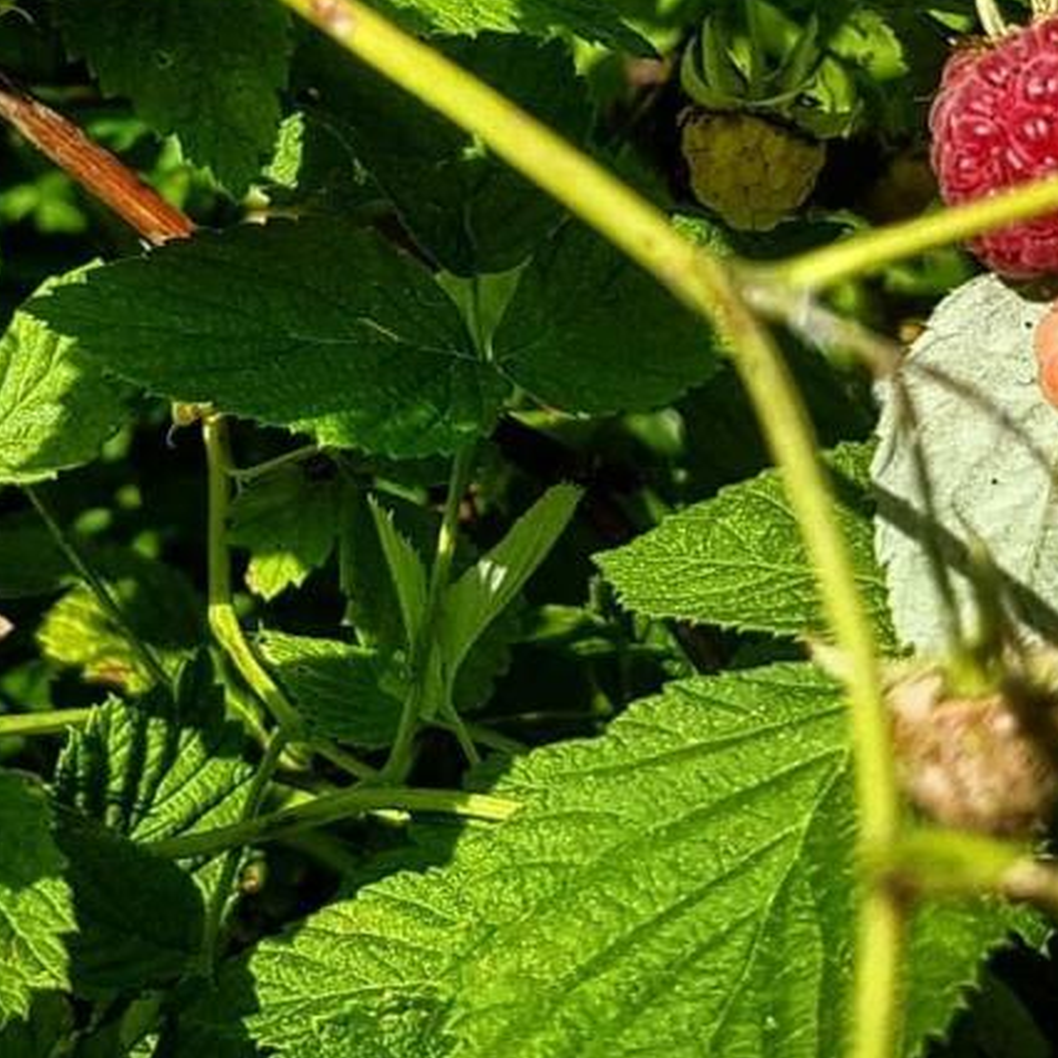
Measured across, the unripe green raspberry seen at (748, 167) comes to 11 mm.
